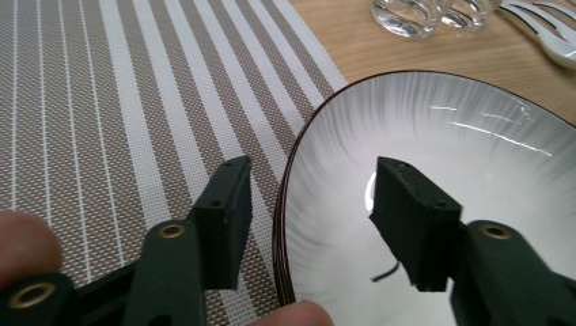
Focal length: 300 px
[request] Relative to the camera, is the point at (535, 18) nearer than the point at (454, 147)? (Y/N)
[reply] N.
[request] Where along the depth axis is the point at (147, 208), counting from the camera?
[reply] About 14.0 centimetres.
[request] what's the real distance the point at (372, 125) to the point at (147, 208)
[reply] About 12.1 centimetres.
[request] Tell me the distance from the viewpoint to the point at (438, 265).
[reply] About 7.6 centimetres.
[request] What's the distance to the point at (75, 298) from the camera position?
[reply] About 5.6 centimetres.
